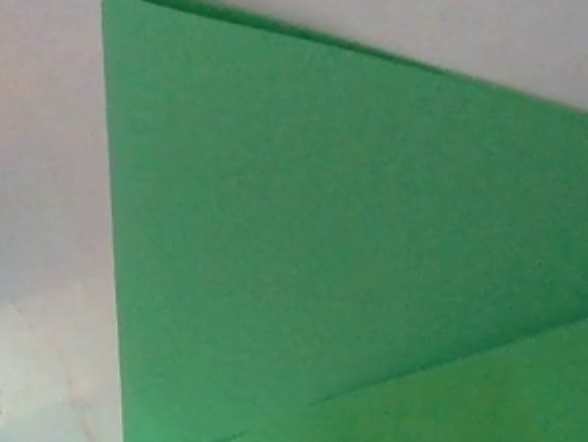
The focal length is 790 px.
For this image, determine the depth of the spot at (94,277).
11.3 cm
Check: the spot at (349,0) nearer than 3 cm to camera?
no
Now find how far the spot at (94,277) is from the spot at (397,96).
6.4 cm
